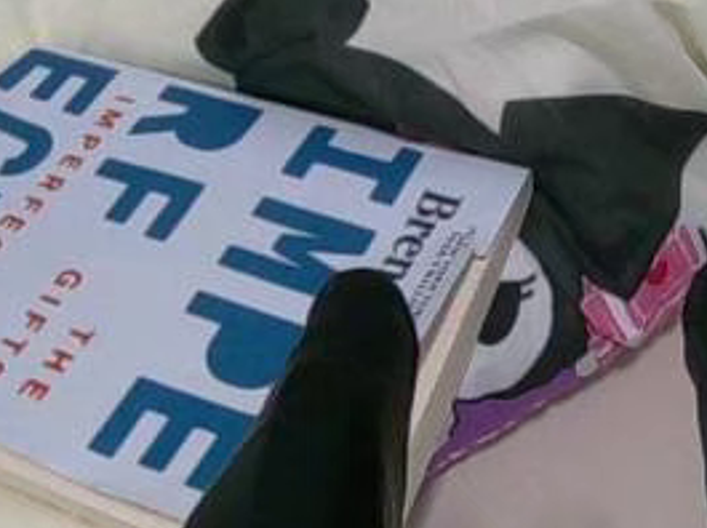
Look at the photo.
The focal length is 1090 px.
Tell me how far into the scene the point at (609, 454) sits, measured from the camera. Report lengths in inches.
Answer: Approximately 13.7 inches
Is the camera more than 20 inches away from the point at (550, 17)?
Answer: No
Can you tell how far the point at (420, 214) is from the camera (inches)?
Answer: Approximately 12.5 inches
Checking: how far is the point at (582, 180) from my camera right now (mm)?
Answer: Approximately 316 millimetres
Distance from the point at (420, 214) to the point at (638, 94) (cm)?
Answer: Approximately 7.3 centimetres
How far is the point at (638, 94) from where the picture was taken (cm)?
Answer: Approximately 30.5 centimetres
